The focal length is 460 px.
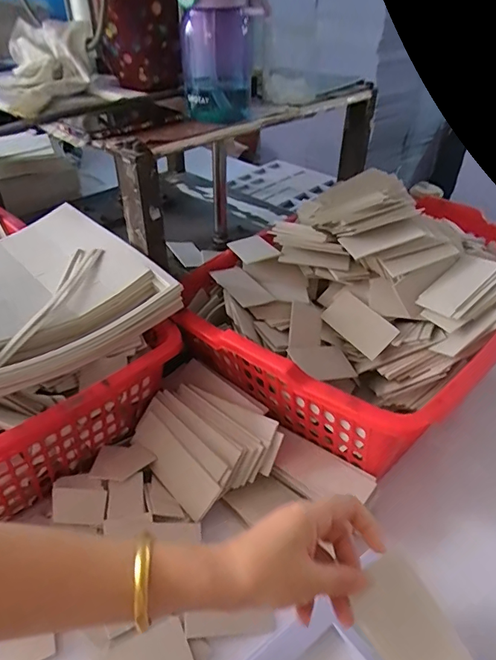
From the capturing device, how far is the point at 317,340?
0.654 metres

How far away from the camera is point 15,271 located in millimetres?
579

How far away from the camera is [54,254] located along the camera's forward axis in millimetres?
621

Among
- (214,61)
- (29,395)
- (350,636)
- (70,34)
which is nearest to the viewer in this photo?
(350,636)

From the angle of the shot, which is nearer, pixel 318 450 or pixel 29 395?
pixel 29 395

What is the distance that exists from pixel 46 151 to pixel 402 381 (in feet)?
3.135

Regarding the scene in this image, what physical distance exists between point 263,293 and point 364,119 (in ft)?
1.346

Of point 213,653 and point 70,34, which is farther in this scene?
point 70,34

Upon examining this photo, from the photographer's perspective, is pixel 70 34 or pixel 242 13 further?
pixel 70 34

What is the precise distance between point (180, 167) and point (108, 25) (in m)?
0.550

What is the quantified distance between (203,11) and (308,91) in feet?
0.695

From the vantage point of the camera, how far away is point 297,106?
0.683m

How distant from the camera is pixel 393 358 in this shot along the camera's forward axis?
624 millimetres

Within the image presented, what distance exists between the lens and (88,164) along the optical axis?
4.182 feet

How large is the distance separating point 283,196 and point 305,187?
68 millimetres

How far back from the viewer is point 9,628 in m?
0.286

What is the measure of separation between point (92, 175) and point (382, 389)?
3.237 feet

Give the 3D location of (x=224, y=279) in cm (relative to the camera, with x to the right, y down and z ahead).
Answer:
(-3.4, -7.2, 66.9)

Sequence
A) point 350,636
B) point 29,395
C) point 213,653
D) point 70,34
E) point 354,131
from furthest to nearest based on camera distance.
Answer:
point 354,131 → point 70,34 → point 29,395 → point 213,653 → point 350,636

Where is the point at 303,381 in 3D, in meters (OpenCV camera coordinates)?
(0.059, 0.054, 0.486)

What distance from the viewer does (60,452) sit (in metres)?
0.518

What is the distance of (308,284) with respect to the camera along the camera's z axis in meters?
0.703

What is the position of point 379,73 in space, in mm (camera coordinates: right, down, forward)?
(619, -1206, 2262)
